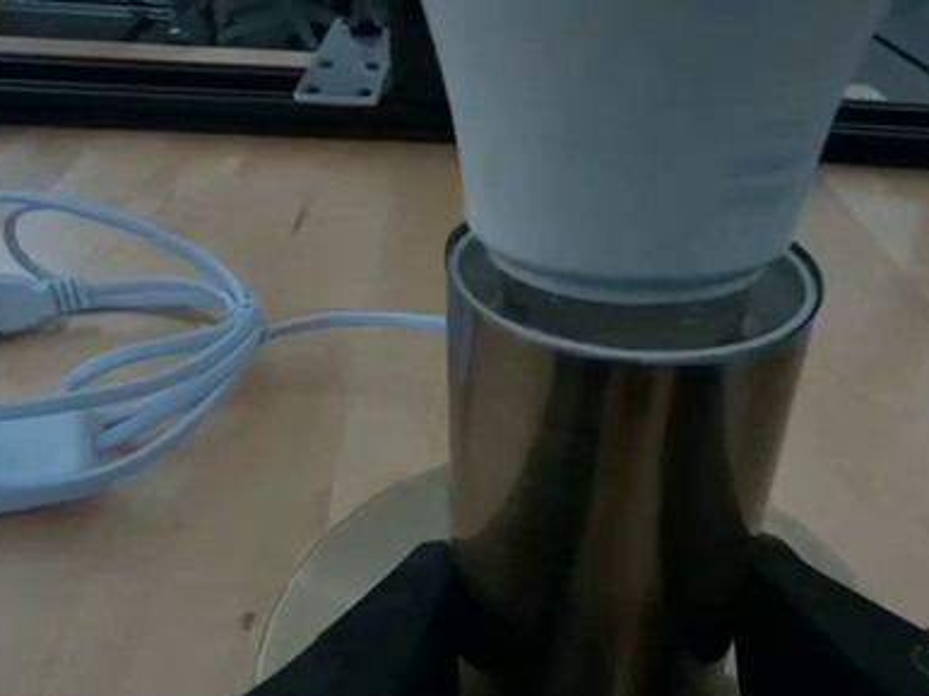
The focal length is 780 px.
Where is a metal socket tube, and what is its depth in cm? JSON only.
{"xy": [614, 398], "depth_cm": 6.9}
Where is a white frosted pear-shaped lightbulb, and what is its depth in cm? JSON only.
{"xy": [648, 107], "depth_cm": 5.6}
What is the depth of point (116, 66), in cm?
48.1
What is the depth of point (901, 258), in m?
0.399
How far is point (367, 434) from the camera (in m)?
0.266
